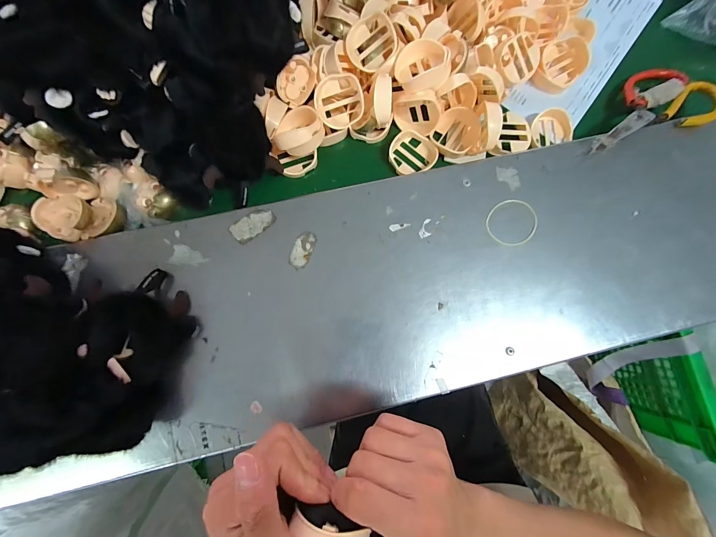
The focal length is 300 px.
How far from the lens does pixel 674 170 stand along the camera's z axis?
352 mm

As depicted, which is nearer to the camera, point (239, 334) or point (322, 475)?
point (322, 475)

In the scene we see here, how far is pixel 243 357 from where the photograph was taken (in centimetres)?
31.0

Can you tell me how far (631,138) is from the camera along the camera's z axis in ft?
1.172

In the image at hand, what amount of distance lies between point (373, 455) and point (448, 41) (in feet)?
1.380

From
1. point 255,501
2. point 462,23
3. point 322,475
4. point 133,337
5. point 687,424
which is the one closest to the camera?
point 255,501

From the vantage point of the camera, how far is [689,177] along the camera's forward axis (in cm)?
35.0

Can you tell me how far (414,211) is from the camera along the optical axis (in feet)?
1.132

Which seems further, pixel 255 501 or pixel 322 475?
pixel 322 475

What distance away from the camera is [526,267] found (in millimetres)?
341

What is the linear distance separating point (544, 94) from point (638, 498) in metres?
0.616

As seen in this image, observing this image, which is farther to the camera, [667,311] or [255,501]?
[667,311]

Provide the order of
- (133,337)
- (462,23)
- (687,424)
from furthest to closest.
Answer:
(687,424) > (462,23) > (133,337)

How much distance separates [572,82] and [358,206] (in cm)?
33.6

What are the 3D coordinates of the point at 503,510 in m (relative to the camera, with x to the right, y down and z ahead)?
(0.117, 0.195, 0.245)

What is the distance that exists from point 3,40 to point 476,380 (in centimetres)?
50.1

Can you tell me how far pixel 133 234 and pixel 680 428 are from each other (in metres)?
0.915

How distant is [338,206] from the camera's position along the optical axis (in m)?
0.343

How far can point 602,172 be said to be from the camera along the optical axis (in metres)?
0.354

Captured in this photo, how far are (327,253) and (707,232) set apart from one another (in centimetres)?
44.1

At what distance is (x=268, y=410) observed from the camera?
30.2 centimetres

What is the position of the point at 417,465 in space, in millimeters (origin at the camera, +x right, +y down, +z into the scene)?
(40, 132, 203)

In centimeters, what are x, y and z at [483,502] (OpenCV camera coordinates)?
(9.9, 18.4, 24.0)
